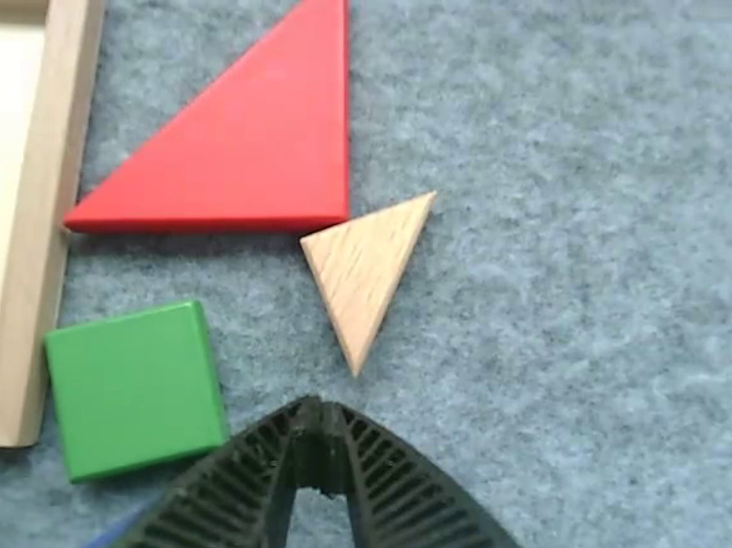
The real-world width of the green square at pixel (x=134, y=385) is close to 4 centimetres.
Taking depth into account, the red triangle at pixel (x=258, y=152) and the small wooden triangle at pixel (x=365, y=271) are 4 centimetres apart.
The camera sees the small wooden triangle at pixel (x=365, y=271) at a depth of 13 centimetres.
